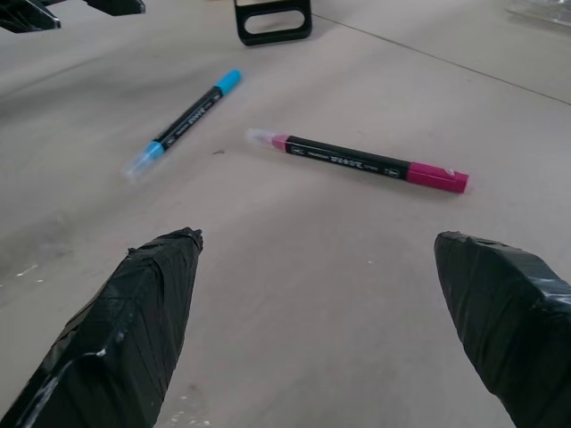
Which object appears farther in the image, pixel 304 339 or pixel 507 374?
pixel 304 339

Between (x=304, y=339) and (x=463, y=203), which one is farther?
(x=463, y=203)

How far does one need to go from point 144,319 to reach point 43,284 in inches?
6.62

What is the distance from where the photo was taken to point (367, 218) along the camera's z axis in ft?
0.62

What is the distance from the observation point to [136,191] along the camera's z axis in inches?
9.11

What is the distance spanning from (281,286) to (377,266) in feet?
0.15

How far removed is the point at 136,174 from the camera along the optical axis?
0.24m

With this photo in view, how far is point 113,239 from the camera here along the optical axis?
0.674ft

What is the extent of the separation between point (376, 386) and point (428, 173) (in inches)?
4.77

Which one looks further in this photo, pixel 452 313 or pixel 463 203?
pixel 463 203

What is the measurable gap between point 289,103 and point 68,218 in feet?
0.58

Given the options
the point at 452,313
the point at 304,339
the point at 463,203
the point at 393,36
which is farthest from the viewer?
the point at 393,36

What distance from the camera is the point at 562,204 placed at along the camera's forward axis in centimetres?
17.3

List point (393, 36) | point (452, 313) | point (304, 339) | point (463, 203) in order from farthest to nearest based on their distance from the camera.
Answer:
point (393, 36), point (463, 203), point (304, 339), point (452, 313)

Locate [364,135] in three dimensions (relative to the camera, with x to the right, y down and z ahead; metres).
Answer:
(0.055, -0.054, 0.233)

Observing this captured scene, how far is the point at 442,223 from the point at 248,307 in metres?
0.11

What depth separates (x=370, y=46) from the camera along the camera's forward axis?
318mm

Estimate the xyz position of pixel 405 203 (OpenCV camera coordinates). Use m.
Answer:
(0.068, -0.006, 0.190)

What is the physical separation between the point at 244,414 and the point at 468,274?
0.10 m

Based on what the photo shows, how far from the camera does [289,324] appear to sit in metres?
0.15

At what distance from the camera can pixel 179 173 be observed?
9.32 inches

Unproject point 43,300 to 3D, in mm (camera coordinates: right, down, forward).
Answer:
(-128, 46, 184)

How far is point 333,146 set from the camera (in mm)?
222
